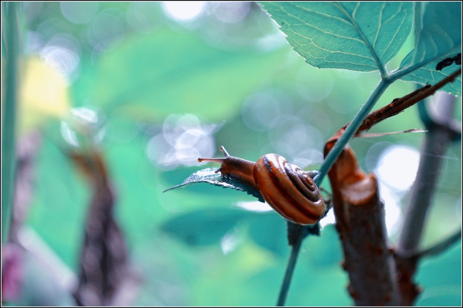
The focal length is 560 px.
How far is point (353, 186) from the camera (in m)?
0.16
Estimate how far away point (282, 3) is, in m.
0.13
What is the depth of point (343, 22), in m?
0.13
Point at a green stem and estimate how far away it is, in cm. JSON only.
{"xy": [351, 129], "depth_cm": 13.5}
